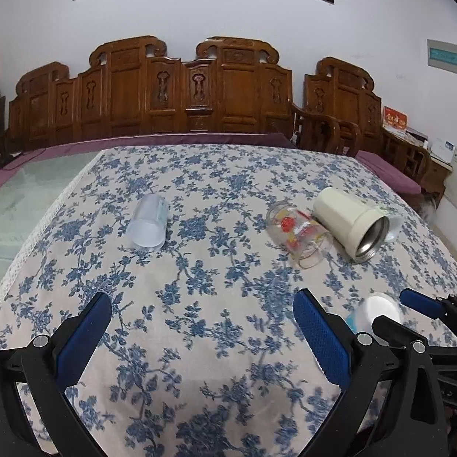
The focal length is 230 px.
From one end to the other, the translucent plastic cup is roughly 93 mm.
The width across the translucent plastic cup works out to 54 mm.
The camera is separated from the translucent plastic cup by 323 mm.
